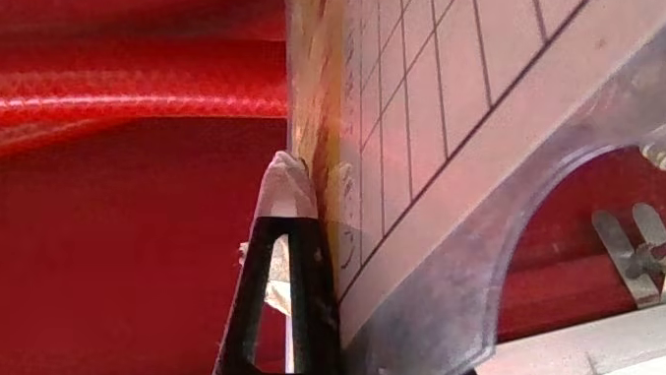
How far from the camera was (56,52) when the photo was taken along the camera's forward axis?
16.4 centimetres

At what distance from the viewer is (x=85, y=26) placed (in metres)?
0.182

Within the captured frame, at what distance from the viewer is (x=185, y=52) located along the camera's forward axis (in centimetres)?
17.6

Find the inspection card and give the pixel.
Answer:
[468, 72]

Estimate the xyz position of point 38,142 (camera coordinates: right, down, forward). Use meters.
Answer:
(-0.107, -0.017, 0.222)

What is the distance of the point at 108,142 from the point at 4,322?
75 millimetres

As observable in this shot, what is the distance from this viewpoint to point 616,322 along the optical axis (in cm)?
26.2

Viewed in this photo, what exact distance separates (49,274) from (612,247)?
9.33 inches

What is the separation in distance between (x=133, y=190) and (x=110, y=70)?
76 mm

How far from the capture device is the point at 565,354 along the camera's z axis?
0.245m

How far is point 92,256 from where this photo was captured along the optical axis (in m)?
0.221

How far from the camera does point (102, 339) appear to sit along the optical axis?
0.213 metres

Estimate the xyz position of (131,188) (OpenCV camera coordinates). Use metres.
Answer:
(-0.076, 0.000, 0.234)

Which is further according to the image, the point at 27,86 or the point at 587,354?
the point at 587,354

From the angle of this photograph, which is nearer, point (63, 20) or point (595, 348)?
point (63, 20)

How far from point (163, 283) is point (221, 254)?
25 millimetres

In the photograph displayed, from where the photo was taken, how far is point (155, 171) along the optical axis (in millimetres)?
239

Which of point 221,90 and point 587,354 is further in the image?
point 587,354
